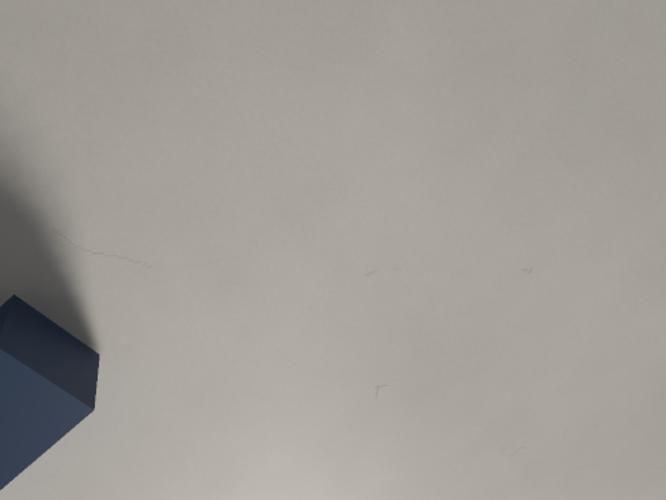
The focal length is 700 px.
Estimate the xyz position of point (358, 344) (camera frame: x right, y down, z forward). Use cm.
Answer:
(0.6, 2.2, 16.2)

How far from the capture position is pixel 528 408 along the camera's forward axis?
18.4cm

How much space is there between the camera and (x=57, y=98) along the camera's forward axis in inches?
4.79

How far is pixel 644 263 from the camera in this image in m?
0.170

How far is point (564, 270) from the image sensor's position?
0.165 metres

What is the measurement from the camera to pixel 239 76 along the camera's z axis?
0.417ft

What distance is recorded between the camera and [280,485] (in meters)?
0.178

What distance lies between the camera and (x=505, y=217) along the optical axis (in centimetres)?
15.5

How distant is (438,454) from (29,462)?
0.102 metres

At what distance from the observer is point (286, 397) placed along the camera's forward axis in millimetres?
165

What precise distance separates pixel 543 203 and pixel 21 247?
0.109m

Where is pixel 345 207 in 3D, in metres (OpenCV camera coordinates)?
(0.002, -0.009, 0.145)

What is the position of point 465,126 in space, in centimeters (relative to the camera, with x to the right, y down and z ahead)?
(2.6, -2.5, 14.2)

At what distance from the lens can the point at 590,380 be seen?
18.4 cm
